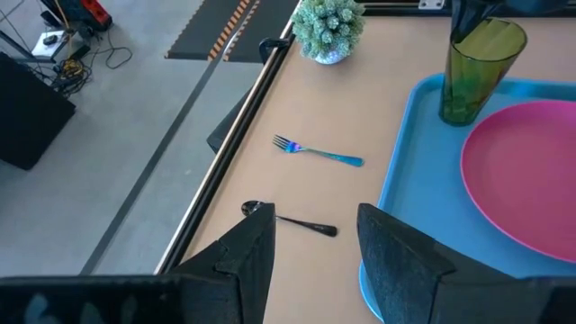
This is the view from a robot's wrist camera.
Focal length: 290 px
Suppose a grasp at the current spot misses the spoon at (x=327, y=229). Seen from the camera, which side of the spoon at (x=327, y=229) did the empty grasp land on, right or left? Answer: Left.
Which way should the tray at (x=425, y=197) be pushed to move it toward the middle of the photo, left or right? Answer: Left.
